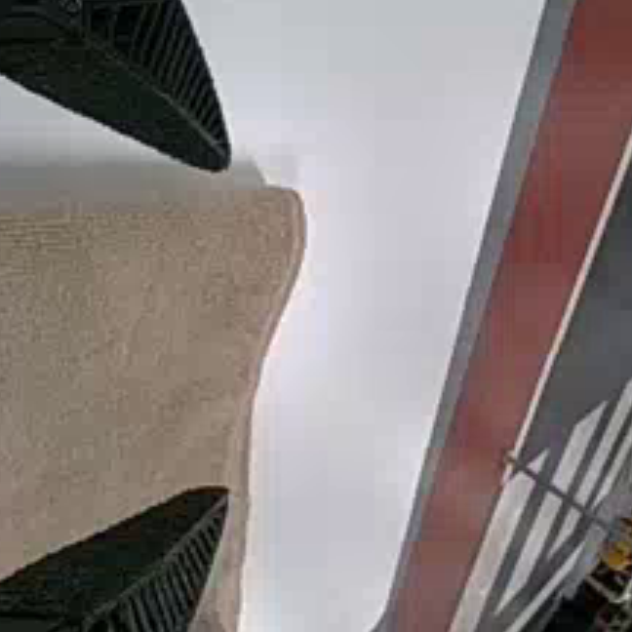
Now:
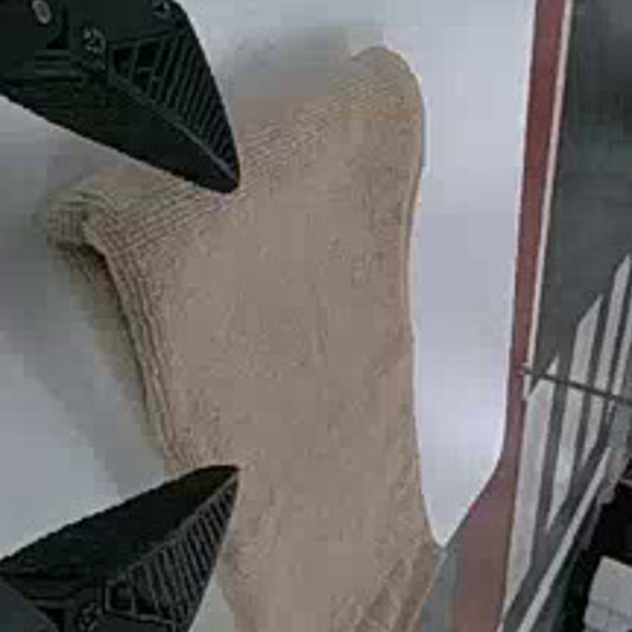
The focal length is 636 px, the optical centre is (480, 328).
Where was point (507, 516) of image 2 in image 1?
[456, 591]
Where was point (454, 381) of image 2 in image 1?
[330, 577]
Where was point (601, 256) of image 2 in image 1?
[619, 358]
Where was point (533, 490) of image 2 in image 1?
[492, 570]
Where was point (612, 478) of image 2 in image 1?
[579, 575]
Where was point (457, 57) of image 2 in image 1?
[366, 366]
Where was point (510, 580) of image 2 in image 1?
out of view
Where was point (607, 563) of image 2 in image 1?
out of view
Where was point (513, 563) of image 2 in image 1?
out of view
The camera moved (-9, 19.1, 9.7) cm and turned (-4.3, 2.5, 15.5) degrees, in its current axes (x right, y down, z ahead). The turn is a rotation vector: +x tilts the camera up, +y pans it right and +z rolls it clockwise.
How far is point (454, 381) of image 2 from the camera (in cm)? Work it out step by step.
In image 1: (330, 577)
Lens distortion: small
Corrected for the turn = (330, 577) rotated by (4.3, -2.5, -15.5) degrees = (370, 560)
Shift in y = 560 - 381 = 179 px
Pixels from centre = 560 - 328 = 232 px
Depth = (focal length * move down - pixels from centre * move ahead) / shift = (636 * 19.1 - 232 * 9.7) / 179 = (12147.6 - 2250.4) / 179 = 9897.2 / 179 = 55.3 cm
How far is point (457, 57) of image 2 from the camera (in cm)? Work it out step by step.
In image 1: (366, 366)
Lens distortion: small
Corrected for the turn = (366, 366) rotated by (4.3, -2.5, -15.5) degrees = (346, 352)
Shift in y = 352 - 57 = 295 px
Pixels from centre = 352 - 328 = 24 px
Depth = (focal length * move down - pixels from centre * move ahead) / shift = (636 * 19.1 - 24 * 9.7) / 295 = (12147.6 - 232.8) / 295 = 11914.8 / 295 = 40.4 cm
